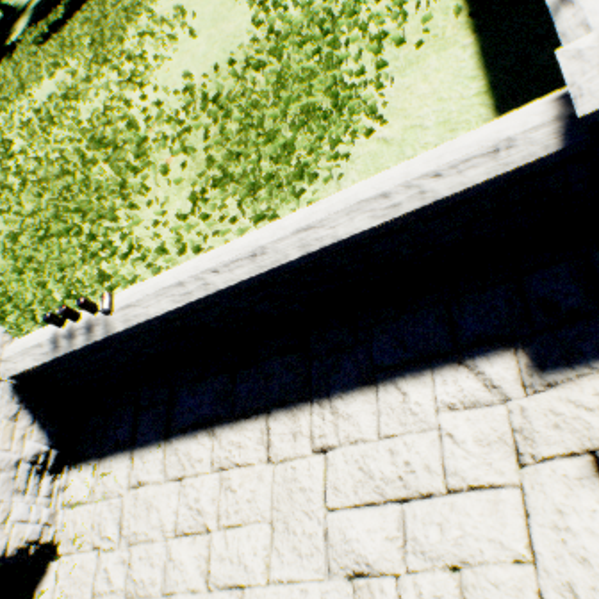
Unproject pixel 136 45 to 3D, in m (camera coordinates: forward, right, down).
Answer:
(9.35, -2.55, -3.99)

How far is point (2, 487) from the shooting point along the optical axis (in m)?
4.57

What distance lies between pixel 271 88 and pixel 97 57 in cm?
569

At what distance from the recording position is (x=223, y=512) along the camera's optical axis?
3.89m

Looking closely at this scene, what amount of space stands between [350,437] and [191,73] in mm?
5528

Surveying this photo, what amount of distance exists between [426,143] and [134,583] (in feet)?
12.8

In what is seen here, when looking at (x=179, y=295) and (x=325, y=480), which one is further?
(x=179, y=295)

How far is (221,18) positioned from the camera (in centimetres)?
779

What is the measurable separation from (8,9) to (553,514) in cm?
2334

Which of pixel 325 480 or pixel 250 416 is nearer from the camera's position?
pixel 325 480

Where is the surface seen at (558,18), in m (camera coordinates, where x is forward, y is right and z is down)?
(3.00, 1.38, -1.48)

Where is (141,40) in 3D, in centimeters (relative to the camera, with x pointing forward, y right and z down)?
(913, -241, -398)

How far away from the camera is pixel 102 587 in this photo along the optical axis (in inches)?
167

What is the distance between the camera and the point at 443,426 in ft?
10.6

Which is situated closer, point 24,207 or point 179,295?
point 179,295

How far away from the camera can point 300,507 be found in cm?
355

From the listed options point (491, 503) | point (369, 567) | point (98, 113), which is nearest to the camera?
point (491, 503)

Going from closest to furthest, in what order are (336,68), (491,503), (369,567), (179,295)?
(491,503) → (369,567) → (179,295) → (336,68)

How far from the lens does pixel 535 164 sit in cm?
275

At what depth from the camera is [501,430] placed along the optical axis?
3.01 m

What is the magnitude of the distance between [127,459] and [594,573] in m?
3.53

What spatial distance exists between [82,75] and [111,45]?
0.79 m

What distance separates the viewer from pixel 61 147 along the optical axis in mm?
9032
